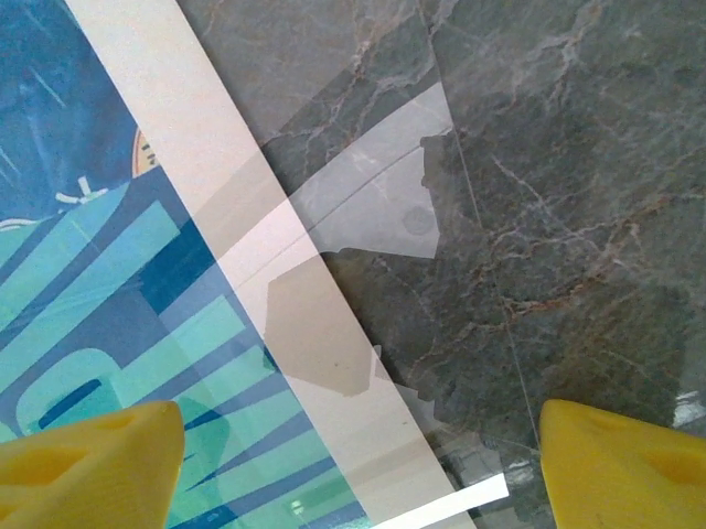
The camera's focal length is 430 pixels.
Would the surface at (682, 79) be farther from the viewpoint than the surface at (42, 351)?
Nope
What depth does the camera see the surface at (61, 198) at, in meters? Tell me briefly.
Maybe 0.121 m.
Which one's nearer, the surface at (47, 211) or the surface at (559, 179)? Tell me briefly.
That's the surface at (559, 179).
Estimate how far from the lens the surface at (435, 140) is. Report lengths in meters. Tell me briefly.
Approximately 0.088 m.
